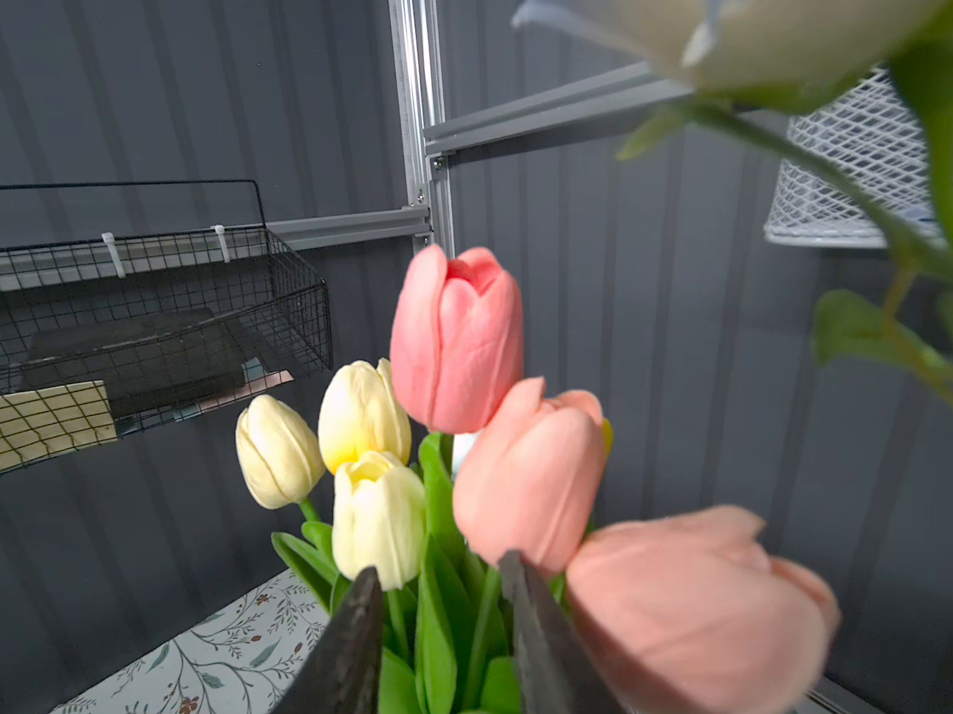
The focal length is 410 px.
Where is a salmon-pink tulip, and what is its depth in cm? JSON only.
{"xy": [455, 346], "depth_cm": 8.5}
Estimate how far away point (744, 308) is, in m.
0.331
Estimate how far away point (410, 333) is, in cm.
8.7
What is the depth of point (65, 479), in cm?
39.1
